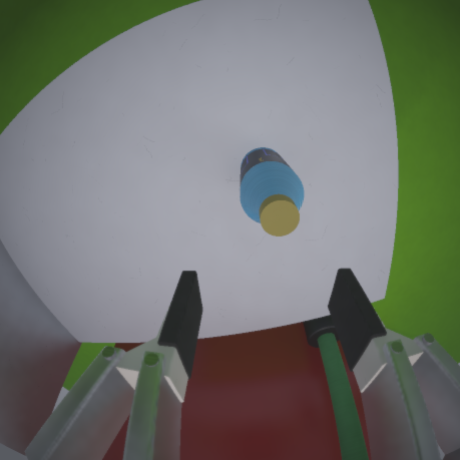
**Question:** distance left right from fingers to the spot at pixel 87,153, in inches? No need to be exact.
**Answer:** 10 to the left

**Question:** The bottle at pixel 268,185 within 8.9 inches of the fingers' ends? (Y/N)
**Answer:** Y

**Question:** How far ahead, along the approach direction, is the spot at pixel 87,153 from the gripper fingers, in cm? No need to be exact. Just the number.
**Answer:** 23

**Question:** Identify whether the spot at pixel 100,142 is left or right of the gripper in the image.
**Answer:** left

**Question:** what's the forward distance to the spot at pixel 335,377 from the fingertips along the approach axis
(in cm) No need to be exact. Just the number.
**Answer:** 11

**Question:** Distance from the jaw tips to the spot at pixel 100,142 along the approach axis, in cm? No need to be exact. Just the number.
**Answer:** 23

